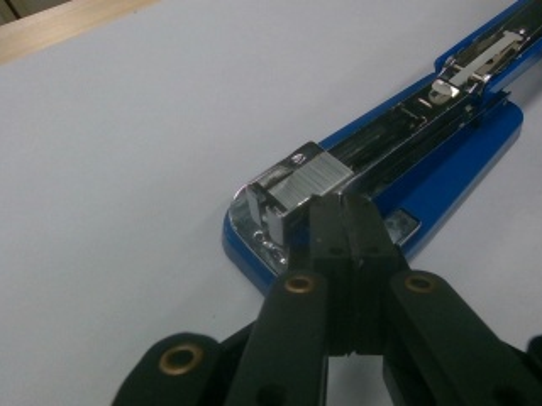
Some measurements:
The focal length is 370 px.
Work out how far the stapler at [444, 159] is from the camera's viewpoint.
Approximately 13.4 cm.
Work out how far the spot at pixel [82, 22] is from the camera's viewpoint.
Approximately 28.9 cm.
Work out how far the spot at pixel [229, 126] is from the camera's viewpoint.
Approximately 17.4 cm.
